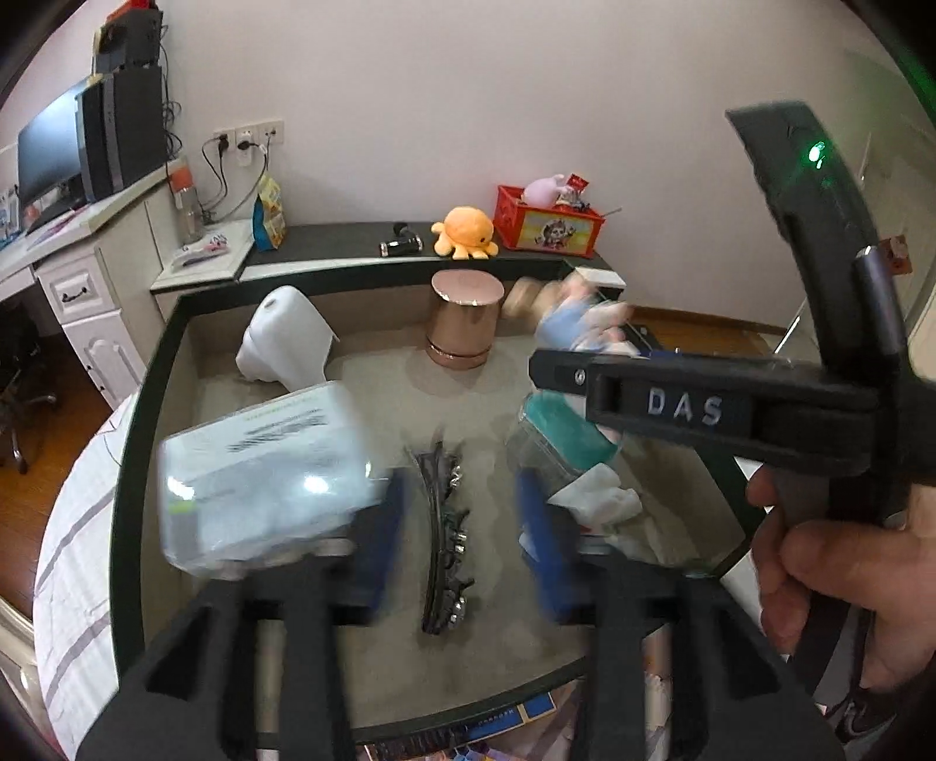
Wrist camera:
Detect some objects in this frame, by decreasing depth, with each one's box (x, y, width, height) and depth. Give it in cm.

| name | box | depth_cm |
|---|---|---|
| red toy box | [493, 186, 112, 72] | 106.8 |
| pink plush toy | [521, 174, 51, 34] | 101.0 |
| orange octopus plush | [431, 207, 67, 52] | 94.1 |
| yellow blue snack bag | [253, 172, 34, 79] | 89.0 |
| clear water bottle | [170, 166, 35, 79] | 83.1 |
| rose gold canister | [426, 269, 78, 100] | 21.9 |
| black hair clip | [414, 434, 60, 201] | 17.5 |
| white crumpled tissue | [548, 463, 95, 70] | 12.8 |

